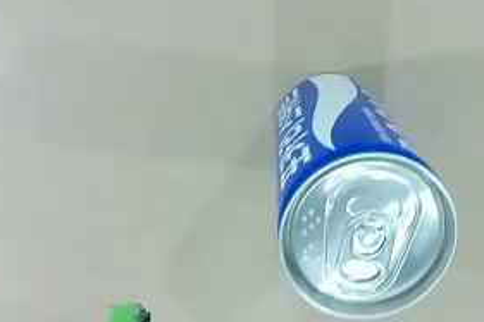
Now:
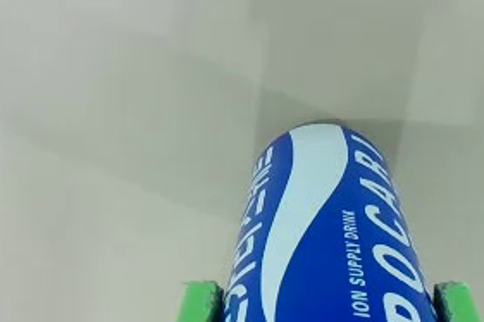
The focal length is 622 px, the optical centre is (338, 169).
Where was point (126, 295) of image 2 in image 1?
out of view
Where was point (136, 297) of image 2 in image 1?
out of view
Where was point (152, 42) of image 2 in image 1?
out of view
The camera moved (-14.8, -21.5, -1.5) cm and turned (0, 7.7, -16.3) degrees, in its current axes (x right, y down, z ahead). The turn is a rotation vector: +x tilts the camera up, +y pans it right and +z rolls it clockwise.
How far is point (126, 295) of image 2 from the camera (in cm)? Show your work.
In image 1: out of view, so can't triangulate
Estimated depth: about 23.4 cm
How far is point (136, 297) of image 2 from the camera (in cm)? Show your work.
In image 1: out of view, so can't triangulate
Estimated depth: about 23.5 cm
